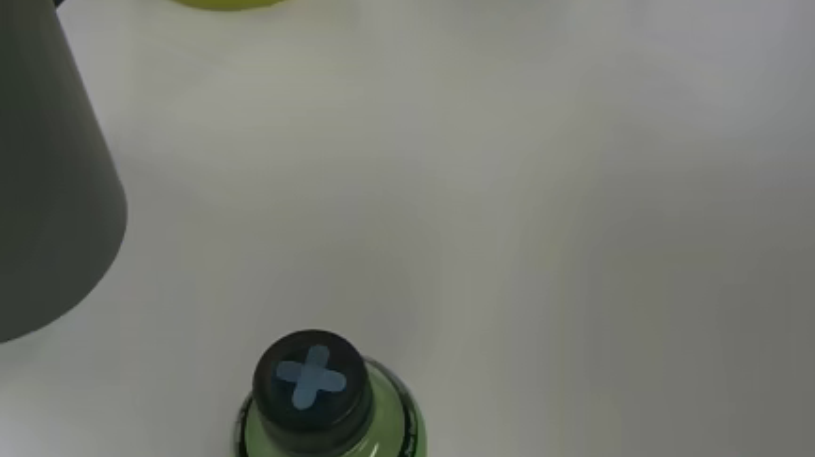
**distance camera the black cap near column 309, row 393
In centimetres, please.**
18.8 cm.

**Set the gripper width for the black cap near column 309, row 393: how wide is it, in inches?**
1.1 in.

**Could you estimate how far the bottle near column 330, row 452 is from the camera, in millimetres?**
197 mm.

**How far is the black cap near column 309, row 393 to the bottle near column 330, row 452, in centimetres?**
2.0 cm.

